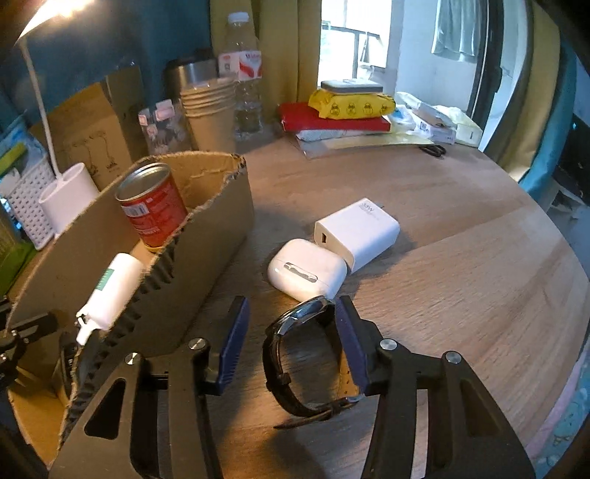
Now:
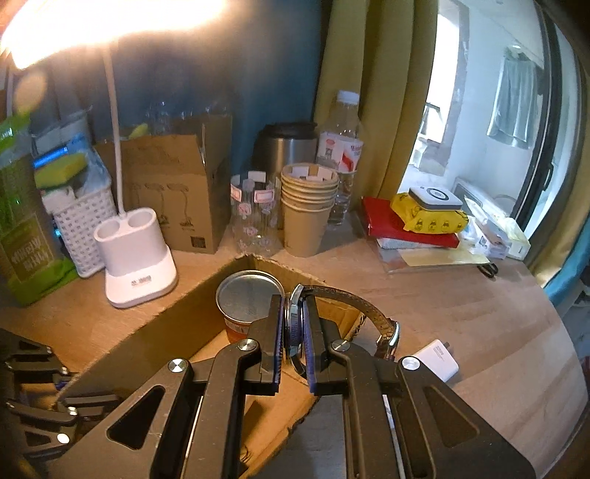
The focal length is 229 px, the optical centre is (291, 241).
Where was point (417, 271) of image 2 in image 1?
[344, 153]
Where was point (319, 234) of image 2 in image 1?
[229, 136]
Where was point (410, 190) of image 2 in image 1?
[322, 83]
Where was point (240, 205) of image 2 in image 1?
[148, 128]
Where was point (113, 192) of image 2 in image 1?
[50, 163]
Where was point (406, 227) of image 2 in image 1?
[321, 115]
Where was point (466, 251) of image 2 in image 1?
[402, 134]
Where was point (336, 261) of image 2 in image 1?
[254, 159]
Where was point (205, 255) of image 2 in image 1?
hidden
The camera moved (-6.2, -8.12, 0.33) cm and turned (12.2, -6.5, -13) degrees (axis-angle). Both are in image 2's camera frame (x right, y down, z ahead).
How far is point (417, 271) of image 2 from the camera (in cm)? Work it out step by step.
Match in image 1: (344, 153)
Lens distortion: too large to triangulate
Depth: about 30.8 cm
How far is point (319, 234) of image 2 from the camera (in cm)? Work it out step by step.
Match in image 1: (229, 136)
Lens distortion: too large to triangulate
Depth: about 30.2 cm
